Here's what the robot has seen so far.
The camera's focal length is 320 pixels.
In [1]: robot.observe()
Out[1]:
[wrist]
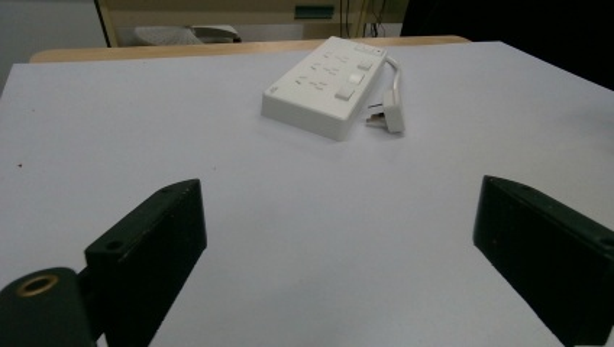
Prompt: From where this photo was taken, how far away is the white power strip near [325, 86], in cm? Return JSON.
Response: {"estimate_cm": 32.9}

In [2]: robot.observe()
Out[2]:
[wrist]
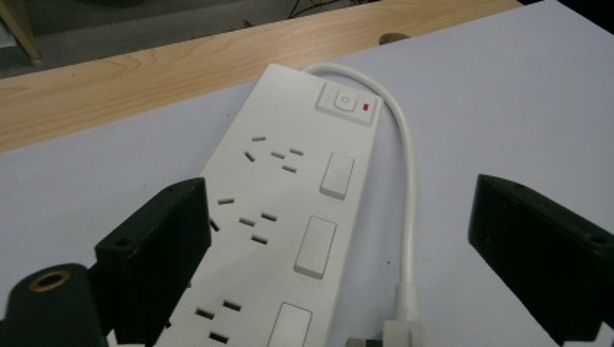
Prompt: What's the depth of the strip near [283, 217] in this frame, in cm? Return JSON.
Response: {"estimate_cm": 15.8}

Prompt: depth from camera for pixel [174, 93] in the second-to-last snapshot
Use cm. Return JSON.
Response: {"estimate_cm": 32.9}

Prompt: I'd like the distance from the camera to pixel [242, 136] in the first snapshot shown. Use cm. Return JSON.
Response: {"estimate_cm": 28.8}

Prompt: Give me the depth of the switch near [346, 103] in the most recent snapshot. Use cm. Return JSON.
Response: {"estimate_cm": 20.7}

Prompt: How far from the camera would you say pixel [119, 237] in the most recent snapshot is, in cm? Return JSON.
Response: {"estimate_cm": 6.4}

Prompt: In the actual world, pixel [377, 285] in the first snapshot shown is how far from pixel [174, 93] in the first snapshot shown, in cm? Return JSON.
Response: {"estimate_cm": 27.5}

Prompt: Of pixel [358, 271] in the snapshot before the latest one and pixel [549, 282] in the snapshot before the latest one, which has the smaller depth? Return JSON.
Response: {"estimate": "pixel [549, 282] in the snapshot before the latest one"}

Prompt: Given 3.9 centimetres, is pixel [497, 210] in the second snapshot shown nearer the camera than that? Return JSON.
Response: {"estimate": false}

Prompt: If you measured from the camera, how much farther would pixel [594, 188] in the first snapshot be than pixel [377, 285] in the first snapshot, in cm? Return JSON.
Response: {"estimate_cm": 10.7}

